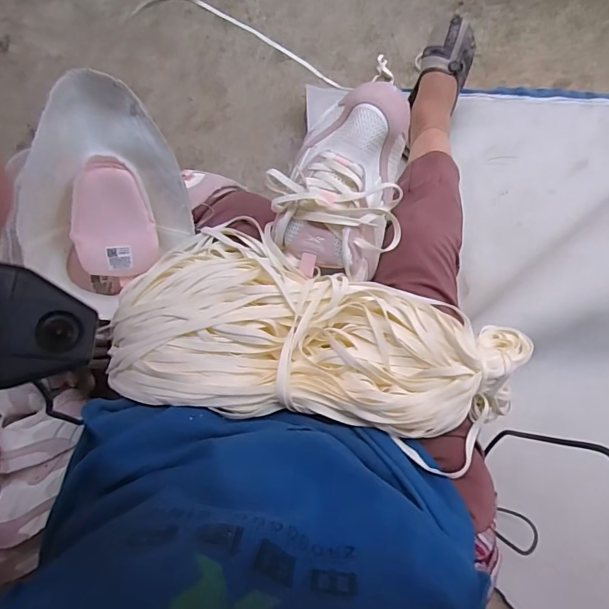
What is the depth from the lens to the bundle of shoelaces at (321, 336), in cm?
43.3
